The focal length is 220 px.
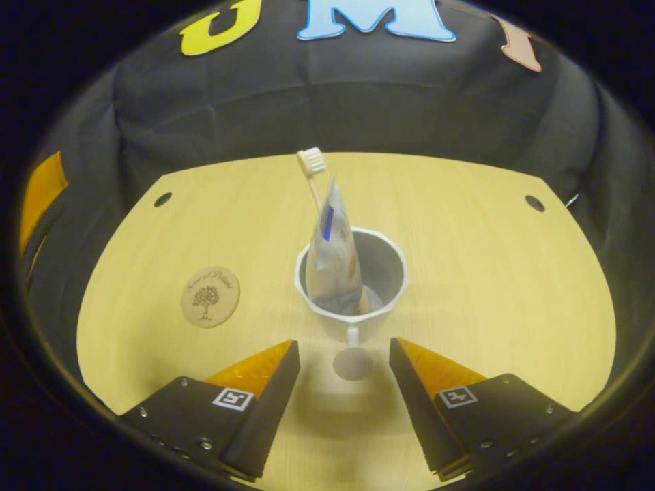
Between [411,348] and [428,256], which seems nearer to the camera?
[411,348]

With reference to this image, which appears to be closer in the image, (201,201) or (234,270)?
(234,270)

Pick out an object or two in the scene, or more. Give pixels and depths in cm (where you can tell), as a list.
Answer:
- white cup [387, 273]
- round wooden coaster [209, 296]: 23.2 cm
- wooden table [489, 273]: 21.0 cm
- toothpaste tube [334, 262]
- toothbrush [311, 163]

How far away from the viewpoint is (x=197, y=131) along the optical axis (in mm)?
480

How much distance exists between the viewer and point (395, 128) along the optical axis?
1.372 ft

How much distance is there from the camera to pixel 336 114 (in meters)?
0.417

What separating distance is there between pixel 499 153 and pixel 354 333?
603mm

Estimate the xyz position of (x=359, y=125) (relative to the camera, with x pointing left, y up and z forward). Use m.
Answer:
(-0.066, 0.316, 0.431)

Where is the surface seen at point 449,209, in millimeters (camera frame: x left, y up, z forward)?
(-183, 65, 290)

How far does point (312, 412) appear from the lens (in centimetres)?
14.2

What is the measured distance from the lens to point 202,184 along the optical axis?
0.419 meters

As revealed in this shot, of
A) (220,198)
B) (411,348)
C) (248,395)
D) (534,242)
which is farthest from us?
(220,198)

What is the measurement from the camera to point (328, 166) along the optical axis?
39.8 centimetres

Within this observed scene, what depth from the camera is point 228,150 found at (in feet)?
1.741

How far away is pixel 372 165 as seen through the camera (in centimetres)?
38.9

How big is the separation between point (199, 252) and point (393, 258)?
0.272 metres

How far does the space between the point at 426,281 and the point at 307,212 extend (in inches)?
7.66

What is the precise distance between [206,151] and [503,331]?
0.808 metres
